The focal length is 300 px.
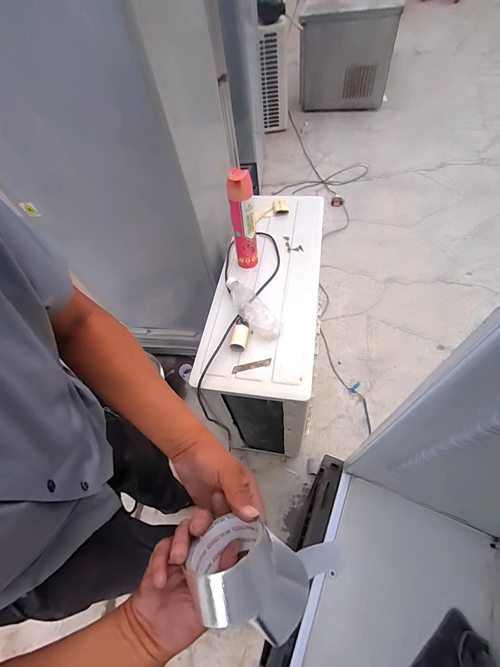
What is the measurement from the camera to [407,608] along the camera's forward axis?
0.760m

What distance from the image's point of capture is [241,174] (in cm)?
69.2

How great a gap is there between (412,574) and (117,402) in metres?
0.922

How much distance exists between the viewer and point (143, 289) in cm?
115.2

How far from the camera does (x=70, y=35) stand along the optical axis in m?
0.552

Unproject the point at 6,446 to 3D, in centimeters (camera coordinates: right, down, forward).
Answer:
(-18.5, 8.6, 22.4)

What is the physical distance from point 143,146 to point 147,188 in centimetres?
13.3

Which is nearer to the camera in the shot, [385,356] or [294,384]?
[294,384]

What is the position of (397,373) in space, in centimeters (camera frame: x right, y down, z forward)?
(72.0, 19.4, 143.9)

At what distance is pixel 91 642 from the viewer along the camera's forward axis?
28.9 cm

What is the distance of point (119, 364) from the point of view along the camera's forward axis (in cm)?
38.6

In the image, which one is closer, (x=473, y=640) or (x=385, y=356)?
(x=473, y=640)

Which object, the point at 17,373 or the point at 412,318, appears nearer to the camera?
the point at 17,373

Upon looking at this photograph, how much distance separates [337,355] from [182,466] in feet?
4.105

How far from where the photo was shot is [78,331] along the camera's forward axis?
1.228 feet

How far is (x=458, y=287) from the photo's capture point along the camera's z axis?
5.689 ft

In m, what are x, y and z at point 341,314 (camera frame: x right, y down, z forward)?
(0.517, -0.109, 1.660)

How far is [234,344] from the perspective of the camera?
0.751 meters

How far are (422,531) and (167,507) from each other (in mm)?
830

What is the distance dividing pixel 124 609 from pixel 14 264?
364 millimetres

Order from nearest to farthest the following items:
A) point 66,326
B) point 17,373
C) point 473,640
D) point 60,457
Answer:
point 17,373, point 60,457, point 66,326, point 473,640

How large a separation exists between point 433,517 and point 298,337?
0.653 m

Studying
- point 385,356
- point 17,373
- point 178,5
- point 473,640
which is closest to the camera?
point 17,373
